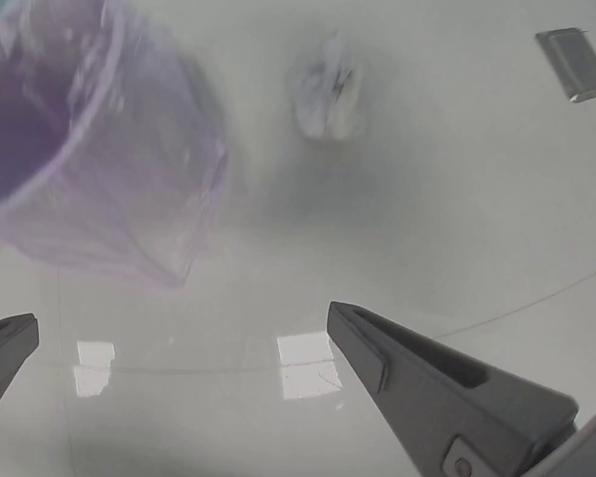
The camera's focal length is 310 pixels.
Pixel (327, 350): less than 0.3 m from camera? (yes/no)
Answer: no
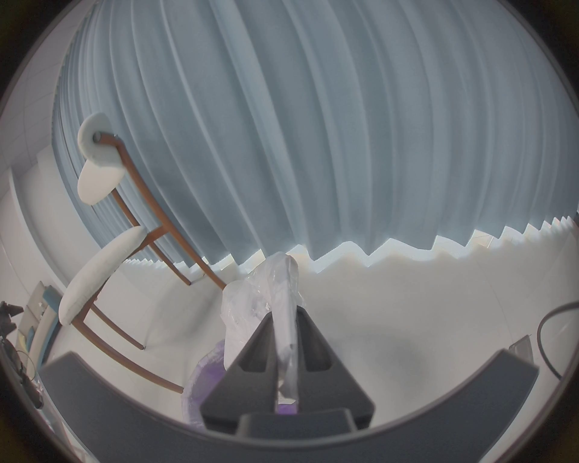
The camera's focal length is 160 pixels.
Pixel (340, 165): less than 1 m from camera? (yes/no)
Answer: yes
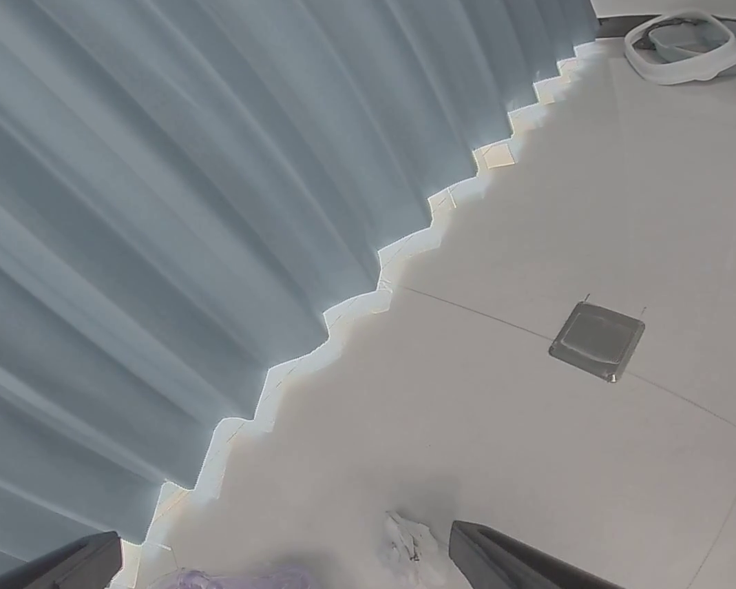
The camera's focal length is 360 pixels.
Pixel (297, 164): less than 0.3 m from camera? (yes/no)
Answer: no
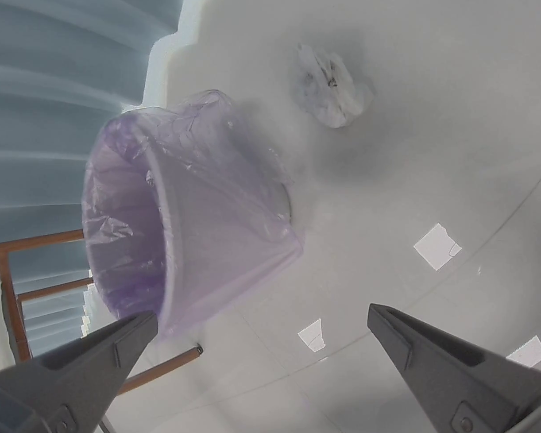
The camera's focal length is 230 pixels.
Pixel (185, 309): less than 0.4 m from camera? (yes/no)
Answer: yes
